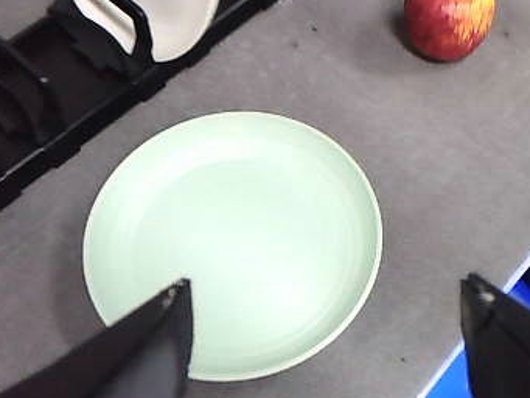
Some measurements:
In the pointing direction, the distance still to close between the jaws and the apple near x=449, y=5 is 44 centimetres.
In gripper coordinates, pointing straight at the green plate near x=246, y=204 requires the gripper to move down.
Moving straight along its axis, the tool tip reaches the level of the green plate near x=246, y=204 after 35 centimetres.
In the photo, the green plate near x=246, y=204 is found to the left of the gripper.
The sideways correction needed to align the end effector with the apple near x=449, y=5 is 9 centimetres right.
